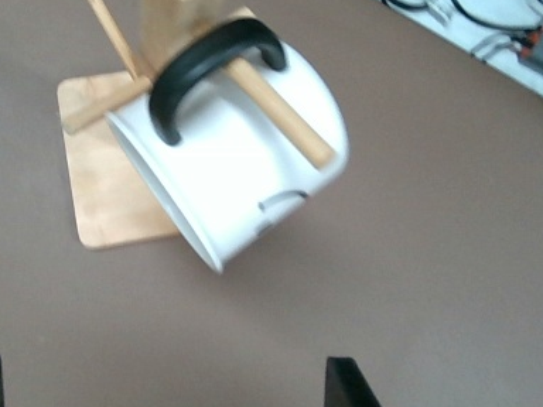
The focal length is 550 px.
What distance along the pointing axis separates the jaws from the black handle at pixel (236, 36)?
5.2cm

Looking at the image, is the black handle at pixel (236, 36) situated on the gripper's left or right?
right

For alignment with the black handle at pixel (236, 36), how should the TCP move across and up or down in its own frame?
2.5cm to the right, 11.2cm up

